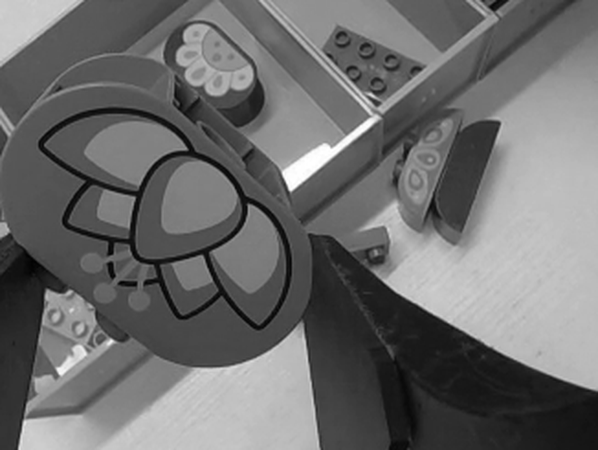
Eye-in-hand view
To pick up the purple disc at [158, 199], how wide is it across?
4.4cm.
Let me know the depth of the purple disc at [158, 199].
12.6cm.
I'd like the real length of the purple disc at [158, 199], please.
6.3cm.
